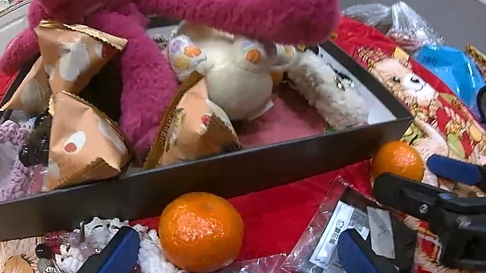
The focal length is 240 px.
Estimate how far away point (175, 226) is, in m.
0.094
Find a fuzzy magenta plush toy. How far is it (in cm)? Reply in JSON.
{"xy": [296, 10], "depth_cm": 9.5}
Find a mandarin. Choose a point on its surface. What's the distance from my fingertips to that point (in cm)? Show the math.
Where the fingertips would meet: at (237, 219), depth: about 13.1 cm
Mandarin: at (200, 227), depth: about 9.4 cm
Ahead = object depth - fingertip depth = 9.4 - 13.1 = -3.7 cm
Right of the fingertips: about -1.5 cm
Down from the fingertips: about -0.6 cm
Straight-line distance = sqrt(ahead^2 + right^2 + down^2) = sqrt((-3.7)^2 + (-1.5)^2 + (-0.6)^2) = 4.0 cm
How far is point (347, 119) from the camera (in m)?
0.149
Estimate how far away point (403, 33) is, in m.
0.357
